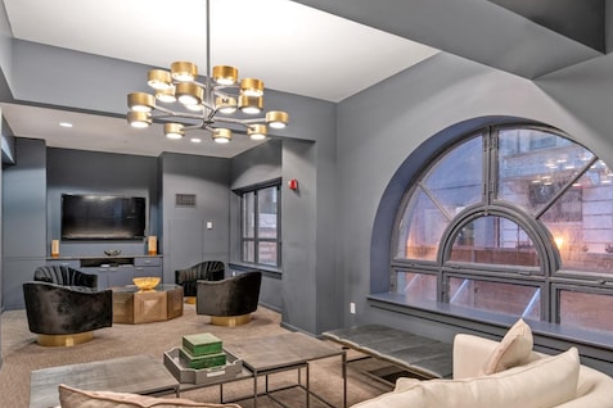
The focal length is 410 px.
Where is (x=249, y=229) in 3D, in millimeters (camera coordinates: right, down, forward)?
(-1096, 502, 8116)

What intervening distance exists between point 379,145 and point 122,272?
5625mm

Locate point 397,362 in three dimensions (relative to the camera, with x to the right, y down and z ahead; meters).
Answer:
(0.66, 1.14, 2.88)

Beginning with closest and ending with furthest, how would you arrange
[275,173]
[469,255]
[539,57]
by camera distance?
1. [539,57]
2. [469,255]
3. [275,173]

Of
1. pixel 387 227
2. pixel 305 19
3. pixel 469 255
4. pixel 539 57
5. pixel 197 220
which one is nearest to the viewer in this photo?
pixel 539 57

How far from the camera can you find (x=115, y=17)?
3.15 metres

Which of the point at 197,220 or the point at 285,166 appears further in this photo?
the point at 197,220

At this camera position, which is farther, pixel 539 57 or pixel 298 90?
pixel 298 90

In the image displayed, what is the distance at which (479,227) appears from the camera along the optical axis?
3649mm

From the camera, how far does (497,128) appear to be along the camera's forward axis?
3522mm

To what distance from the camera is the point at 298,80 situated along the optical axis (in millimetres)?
4375

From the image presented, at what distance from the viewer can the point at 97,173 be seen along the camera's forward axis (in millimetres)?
8323

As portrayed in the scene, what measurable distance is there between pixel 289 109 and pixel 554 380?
151 inches

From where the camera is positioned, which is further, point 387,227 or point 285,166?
point 285,166

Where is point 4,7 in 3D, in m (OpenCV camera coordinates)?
(-2.10, -1.36, 3.03)

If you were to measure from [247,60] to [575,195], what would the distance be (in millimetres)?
2958

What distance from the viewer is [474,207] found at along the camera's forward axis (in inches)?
143

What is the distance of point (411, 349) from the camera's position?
312 cm

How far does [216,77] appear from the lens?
9.10 feet

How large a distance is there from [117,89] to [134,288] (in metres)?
3.39

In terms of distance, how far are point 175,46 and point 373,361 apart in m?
3.40

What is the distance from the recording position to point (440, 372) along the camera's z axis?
2626 millimetres

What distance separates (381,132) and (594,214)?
2140 mm
